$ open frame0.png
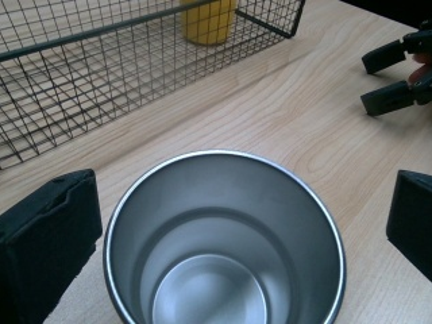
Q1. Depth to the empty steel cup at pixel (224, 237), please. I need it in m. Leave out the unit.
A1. 0.164

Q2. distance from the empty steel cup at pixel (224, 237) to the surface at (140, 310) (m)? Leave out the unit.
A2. 0.057

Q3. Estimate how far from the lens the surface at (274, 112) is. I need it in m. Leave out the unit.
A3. 0.282

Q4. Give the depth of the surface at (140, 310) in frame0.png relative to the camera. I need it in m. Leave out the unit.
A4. 0.128

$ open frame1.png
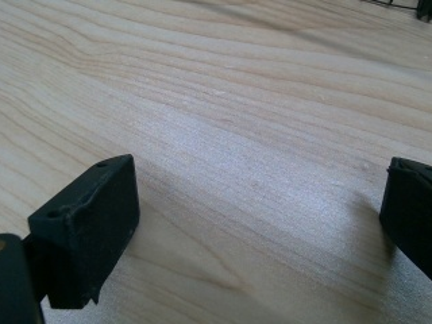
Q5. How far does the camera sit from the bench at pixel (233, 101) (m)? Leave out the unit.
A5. 0.123

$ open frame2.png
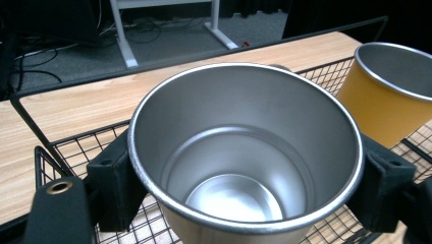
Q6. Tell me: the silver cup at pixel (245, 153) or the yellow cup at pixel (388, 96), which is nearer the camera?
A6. silver cup

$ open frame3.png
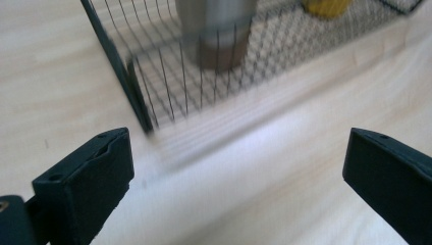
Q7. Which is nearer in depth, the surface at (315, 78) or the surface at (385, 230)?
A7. surface at (385, 230)

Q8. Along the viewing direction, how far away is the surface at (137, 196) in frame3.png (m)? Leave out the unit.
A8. 0.155

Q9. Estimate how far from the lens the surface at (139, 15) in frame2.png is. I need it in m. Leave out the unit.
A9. 1.835

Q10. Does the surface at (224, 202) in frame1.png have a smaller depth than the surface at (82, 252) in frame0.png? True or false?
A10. false

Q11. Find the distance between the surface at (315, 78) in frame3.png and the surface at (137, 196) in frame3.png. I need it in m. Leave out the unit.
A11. 0.198

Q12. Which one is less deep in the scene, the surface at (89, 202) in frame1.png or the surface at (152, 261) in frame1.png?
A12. surface at (89, 202) in frame1.png

